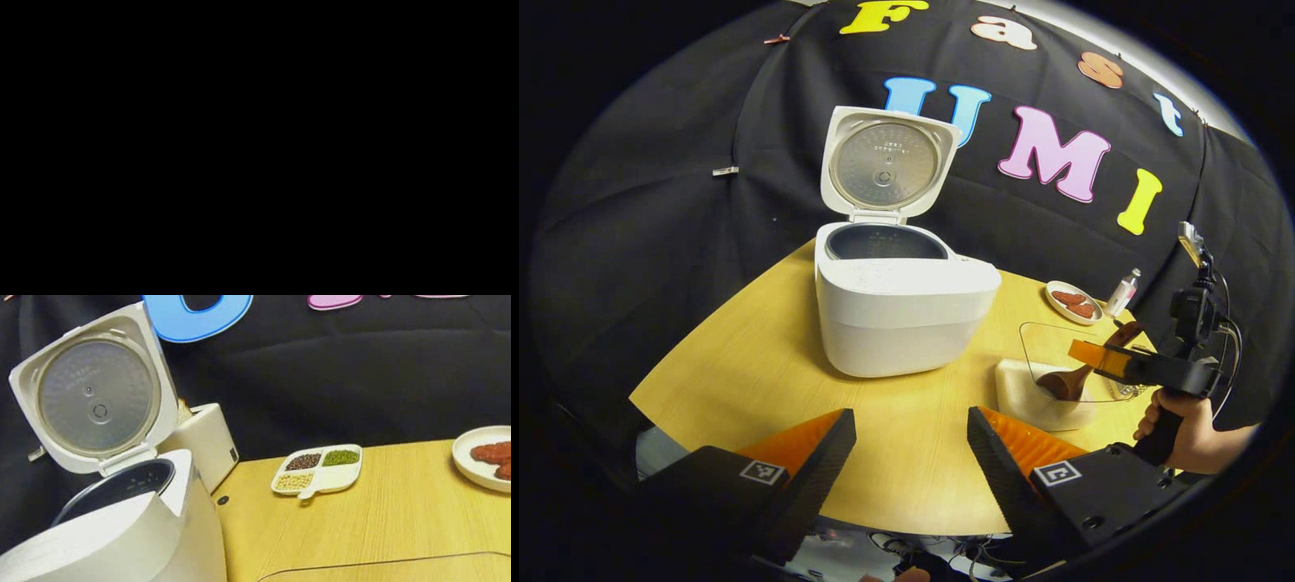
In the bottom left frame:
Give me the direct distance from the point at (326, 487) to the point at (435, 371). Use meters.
The distance separating the point at (326, 487) and the point at (435, 371) is roughly 0.373 m.
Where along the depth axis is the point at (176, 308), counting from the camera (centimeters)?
From the viewpoint of this photo, the point at (176, 308) is 66.0 cm away.
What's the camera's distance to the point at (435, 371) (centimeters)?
The camera sees the point at (435, 371) at a depth of 55.5 cm.
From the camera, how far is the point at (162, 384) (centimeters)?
The point at (162, 384) lies at roughly 38.7 cm from the camera.
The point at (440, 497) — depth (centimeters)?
In camera coordinates, the point at (440, 497) has a depth of 36.1 cm.
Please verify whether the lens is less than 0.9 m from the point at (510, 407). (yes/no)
Yes
